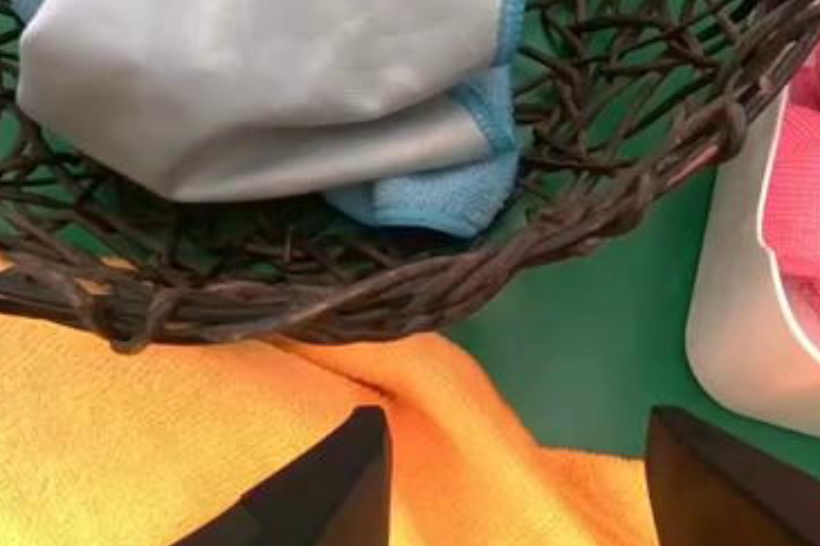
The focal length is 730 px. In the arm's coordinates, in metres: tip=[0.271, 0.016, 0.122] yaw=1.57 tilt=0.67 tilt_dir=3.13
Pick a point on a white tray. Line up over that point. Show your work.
White tray: at (742, 362)
Where the gripper would land: (485, 504)
Error right in the image ≈ 0.072 m
Error up in the image ≈ 0.038 m
Image right, in the arm's axes = (cos(yaw), sin(yaw)) = (cos(1.57), sin(1.57)) = (0.001, 1.000)
Image up, in the arm's axes = (-sin(yaw), cos(yaw)) = (-1.000, 0.001)
Move = error right × image right + error up × image up = 0.072 × (0.001, 1.000) + 0.038 × (-1.000, 0.001) = (-0.038, 0.072) m
New position = tip + move = (0.271, 0.016) + (-0.038, 0.072) = (0.233, 0.088) m
Length of the move = √((-0.038)² + 0.072²) = 0.081 m
Already lined up (within 0.02 m)? 0.081 ≥ 0.02, so no
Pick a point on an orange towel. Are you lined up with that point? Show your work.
Orange towel: at (70, 484)
Where the gripper would land: (485, 504)
Error right in the image ≈ -0.108 m
Error up in the image ≈ 0.004 m
Image right, in the arm's axes = (cos(yaw), sin(yaw)) = (cos(1.57), sin(1.57)) = (0.001, 1.000)
Image up, in the arm's axes = (-sin(yaw), cos(yaw)) = (-1.000, 0.001)
Move = error right × image right + error up × image up = -0.108 × (0.001, 1.000) + 0.004 × (-1.000, 0.001) = (-0.004, -0.108) m
New position = tip + move = (0.271, 0.016) + (-0.004, -0.108) = (0.267, -0.092) m
Length of the move = √((-0.004)² + (-0.108)²) = 0.108 m
Lined up (within 0.02 m)? 0.108 ≥ 0.02, so no
